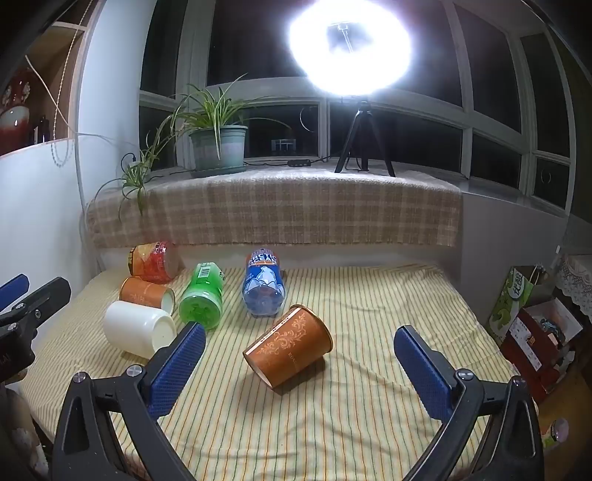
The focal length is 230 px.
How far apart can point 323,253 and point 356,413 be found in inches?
12.65

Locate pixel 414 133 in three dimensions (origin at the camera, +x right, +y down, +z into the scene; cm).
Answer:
(64.7, -69.1, 101.3)

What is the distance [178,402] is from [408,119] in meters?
1.425

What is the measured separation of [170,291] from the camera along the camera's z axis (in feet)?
1.098

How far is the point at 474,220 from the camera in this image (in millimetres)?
420

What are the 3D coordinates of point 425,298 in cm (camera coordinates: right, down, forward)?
(23.2, 7.6, 36.4)

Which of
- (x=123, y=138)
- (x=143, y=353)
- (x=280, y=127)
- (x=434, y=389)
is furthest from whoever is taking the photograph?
(x=280, y=127)

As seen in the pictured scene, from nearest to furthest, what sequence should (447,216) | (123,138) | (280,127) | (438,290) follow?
(438,290), (447,216), (123,138), (280,127)

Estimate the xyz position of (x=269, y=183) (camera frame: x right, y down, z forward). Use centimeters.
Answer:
(-5.3, -13.4, 40.1)

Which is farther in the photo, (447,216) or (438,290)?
(447,216)

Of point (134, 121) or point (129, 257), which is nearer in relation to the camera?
point (129, 257)

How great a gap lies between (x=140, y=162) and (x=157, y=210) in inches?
4.48

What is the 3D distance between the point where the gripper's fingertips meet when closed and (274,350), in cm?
11.2

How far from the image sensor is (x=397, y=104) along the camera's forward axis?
0.925 m

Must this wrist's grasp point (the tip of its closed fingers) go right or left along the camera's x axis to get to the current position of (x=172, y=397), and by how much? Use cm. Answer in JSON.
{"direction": "left", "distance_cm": 5.1}

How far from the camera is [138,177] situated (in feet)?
1.133

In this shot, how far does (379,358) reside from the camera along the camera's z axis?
264 mm

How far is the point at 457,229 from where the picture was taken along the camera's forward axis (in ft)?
1.363

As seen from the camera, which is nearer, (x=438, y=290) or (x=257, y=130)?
(x=438, y=290)

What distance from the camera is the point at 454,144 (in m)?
1.020

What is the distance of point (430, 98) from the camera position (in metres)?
0.886

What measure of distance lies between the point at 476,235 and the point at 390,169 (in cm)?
27.9

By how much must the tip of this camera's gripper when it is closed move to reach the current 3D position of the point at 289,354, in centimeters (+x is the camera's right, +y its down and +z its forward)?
(-1.0, 6.5, 9.2)

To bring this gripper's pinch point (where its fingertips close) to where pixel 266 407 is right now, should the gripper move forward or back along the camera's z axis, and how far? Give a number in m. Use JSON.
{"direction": "forward", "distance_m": 0.079}

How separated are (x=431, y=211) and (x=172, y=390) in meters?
0.500

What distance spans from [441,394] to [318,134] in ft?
3.948

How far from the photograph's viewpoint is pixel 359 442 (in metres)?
0.164
